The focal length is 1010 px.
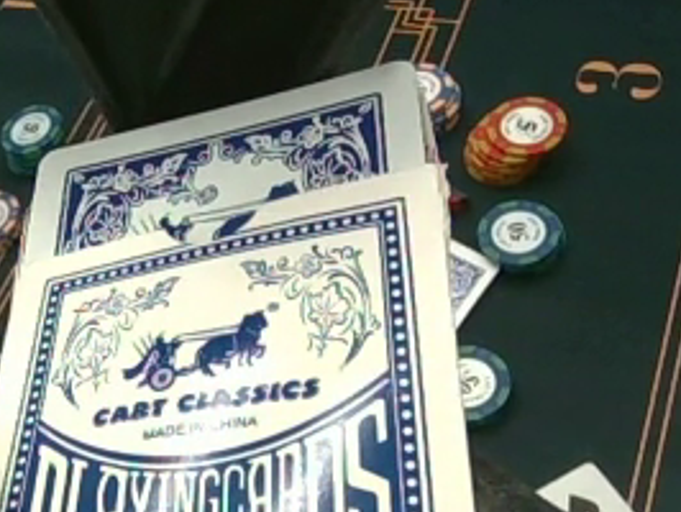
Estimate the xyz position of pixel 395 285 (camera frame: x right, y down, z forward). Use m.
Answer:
(0.007, 0.004, 0.128)

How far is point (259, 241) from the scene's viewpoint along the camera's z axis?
0.139m

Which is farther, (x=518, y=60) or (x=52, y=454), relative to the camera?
(x=518, y=60)

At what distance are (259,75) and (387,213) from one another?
1.58 inches

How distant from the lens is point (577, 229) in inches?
21.02

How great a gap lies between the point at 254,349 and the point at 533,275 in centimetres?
40.7

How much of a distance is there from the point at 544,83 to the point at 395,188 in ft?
1.574

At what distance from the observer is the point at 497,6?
2.102 ft

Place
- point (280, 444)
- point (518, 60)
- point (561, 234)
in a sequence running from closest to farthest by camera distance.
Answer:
point (280, 444), point (561, 234), point (518, 60)

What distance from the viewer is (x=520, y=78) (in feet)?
1.974

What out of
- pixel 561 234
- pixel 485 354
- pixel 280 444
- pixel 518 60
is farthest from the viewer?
pixel 518 60

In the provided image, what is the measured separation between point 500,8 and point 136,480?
56.0 centimetres

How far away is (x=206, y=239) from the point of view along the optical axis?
143 millimetres

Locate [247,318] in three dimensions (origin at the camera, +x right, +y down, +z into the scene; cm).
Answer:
(-1.2, 0.8, 13.2)

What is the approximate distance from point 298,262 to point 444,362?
0.026 m

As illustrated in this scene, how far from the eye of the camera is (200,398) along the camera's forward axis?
0.126 metres

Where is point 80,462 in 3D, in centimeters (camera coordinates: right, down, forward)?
(-3.3, 2.6, 12.4)

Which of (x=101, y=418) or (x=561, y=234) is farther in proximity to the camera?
(x=561, y=234)

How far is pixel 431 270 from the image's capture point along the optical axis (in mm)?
128

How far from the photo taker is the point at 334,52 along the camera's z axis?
15.8 centimetres

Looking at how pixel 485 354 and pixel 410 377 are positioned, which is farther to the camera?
pixel 485 354

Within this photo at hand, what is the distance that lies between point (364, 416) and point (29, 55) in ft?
2.092

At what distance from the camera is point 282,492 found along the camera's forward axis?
115 millimetres
